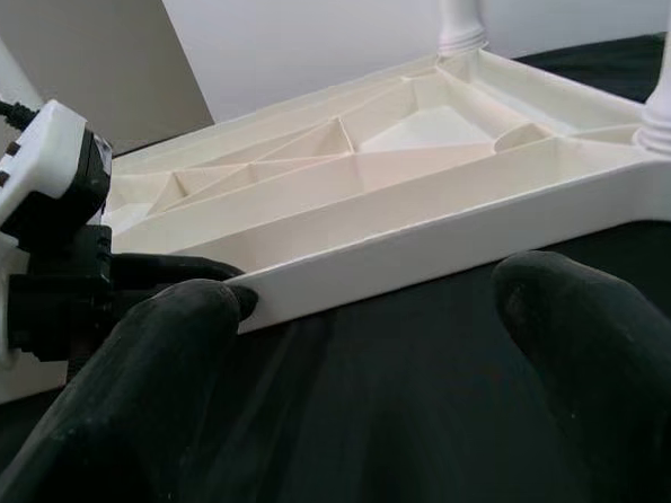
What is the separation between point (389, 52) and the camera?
51.3 centimetres

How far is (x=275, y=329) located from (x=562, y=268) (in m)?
0.164

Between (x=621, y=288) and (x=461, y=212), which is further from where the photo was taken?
(x=461, y=212)

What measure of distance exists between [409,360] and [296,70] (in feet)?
1.544

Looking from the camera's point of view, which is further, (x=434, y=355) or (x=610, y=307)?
(x=434, y=355)

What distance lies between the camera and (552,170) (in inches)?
9.56

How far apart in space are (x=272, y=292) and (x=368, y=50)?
0.399m

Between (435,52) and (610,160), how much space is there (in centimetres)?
32.5

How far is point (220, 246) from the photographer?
0.812 feet

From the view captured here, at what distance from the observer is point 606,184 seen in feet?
0.654

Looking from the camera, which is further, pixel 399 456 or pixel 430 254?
pixel 430 254

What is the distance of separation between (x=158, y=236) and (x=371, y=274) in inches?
5.65

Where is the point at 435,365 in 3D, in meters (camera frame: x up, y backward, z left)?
(-0.045, -0.183, -0.040)

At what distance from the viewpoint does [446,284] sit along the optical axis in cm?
22.0

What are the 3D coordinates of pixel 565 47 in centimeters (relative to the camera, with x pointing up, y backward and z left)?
(20.6, -46.1, -23.3)

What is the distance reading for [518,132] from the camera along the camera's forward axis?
279 millimetres

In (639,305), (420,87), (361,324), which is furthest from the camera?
(420,87)

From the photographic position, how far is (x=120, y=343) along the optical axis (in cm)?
6.8

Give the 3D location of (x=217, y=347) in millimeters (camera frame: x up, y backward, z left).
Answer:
(-17, -82, 21)

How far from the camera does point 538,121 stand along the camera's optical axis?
307mm

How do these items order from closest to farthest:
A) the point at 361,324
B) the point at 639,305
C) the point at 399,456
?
the point at 639,305 < the point at 399,456 < the point at 361,324

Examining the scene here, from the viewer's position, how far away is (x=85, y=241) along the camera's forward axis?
0.200 metres

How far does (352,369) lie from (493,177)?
129 millimetres
